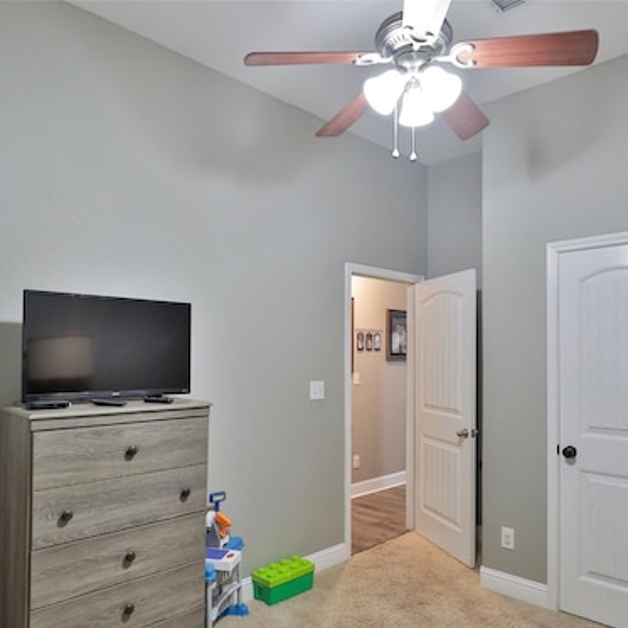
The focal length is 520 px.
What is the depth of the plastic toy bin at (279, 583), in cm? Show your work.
Endpoints: (253, 592), (315, 567)
Real size ~ 39.1 cm
Apparent size = sqrt((315 - 253)**2 + (592 - 567)**2) = 67 px
Depth = focal length * real size / apparent size = 520 * 39.1 / 67 = 303.5 cm
